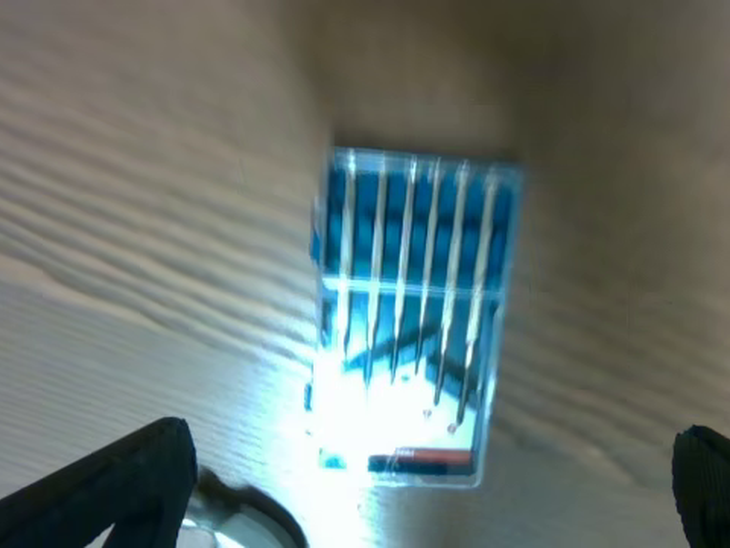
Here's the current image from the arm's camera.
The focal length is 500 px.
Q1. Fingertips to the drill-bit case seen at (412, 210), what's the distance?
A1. 0.105 m

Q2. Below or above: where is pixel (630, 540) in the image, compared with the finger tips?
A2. below

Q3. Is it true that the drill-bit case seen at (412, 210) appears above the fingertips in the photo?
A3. yes

